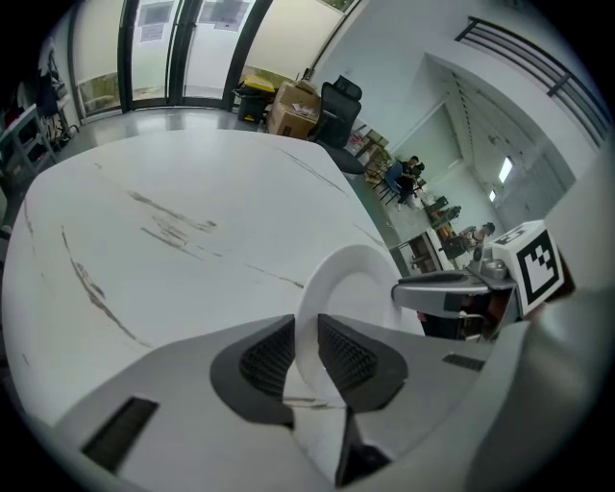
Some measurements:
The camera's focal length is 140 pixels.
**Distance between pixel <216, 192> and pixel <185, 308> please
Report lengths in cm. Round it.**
14cm

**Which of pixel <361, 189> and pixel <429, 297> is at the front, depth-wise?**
Pixel <429, 297>

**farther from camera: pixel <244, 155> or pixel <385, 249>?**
Pixel <385, 249>

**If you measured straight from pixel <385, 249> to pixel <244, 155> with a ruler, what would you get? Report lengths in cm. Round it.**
31cm

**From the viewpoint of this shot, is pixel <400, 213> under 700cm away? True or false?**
True

